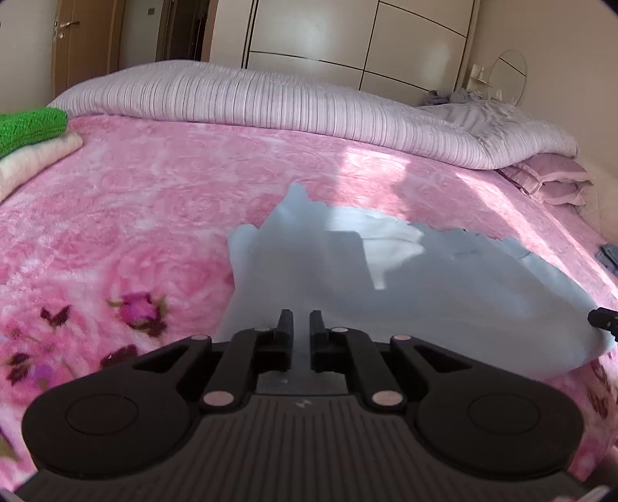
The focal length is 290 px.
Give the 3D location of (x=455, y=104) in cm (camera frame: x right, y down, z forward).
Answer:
(74.3, -69.3, 113.8)

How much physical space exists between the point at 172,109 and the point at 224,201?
465 mm

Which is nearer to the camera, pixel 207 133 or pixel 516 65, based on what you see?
pixel 207 133

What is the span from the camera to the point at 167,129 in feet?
1.921

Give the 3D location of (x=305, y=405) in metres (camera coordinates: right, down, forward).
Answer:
(0.000, 0.036, 0.058)

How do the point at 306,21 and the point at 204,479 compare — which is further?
the point at 306,21

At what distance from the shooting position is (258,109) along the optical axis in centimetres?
65.6

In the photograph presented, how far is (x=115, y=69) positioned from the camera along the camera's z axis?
1.458m

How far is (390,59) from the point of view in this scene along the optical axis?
175.0cm

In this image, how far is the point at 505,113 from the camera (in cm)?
91.1

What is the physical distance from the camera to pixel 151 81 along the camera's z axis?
597 mm

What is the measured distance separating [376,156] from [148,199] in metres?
0.523

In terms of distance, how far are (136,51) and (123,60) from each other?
167mm

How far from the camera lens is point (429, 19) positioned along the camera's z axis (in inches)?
60.78

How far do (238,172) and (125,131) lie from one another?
355 millimetres

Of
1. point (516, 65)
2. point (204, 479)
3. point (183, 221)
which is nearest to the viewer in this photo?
point (204, 479)

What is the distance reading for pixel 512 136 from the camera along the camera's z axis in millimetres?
759

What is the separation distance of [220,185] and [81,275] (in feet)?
0.781

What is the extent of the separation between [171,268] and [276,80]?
75.9cm

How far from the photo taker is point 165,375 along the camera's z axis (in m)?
0.064

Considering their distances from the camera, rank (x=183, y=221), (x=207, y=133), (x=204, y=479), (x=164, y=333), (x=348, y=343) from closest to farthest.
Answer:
(x=204, y=479) → (x=348, y=343) → (x=164, y=333) → (x=183, y=221) → (x=207, y=133)

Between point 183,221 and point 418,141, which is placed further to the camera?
point 418,141

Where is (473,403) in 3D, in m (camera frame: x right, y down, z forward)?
(0.040, 0.037, 0.051)
